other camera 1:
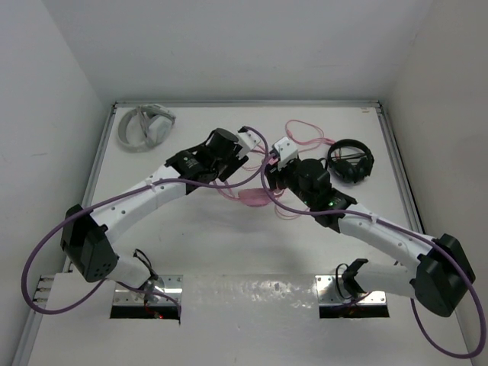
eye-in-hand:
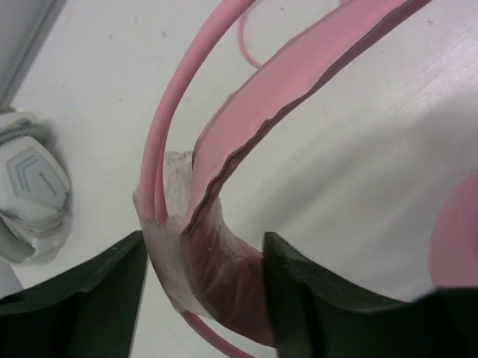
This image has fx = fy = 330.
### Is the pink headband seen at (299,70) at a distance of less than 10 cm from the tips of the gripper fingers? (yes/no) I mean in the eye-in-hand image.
yes

